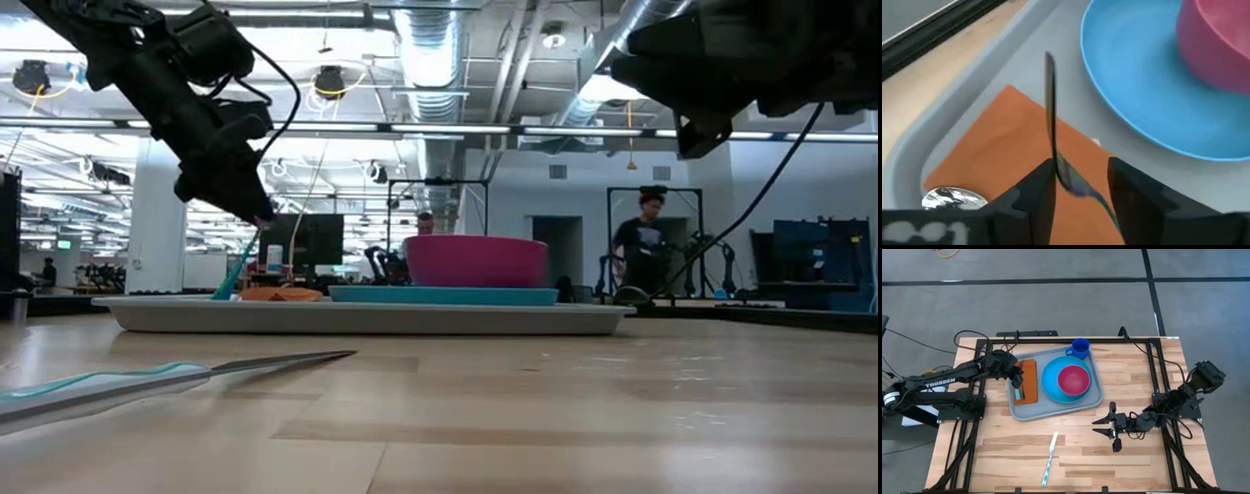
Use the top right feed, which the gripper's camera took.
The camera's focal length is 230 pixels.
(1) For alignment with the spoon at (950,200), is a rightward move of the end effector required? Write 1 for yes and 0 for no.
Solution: 0
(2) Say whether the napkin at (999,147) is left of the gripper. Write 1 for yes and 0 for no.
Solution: 1
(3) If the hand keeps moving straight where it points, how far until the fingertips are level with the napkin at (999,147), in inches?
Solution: Around 4.2 in.
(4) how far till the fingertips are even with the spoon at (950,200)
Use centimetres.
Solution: Around 6.6 cm.
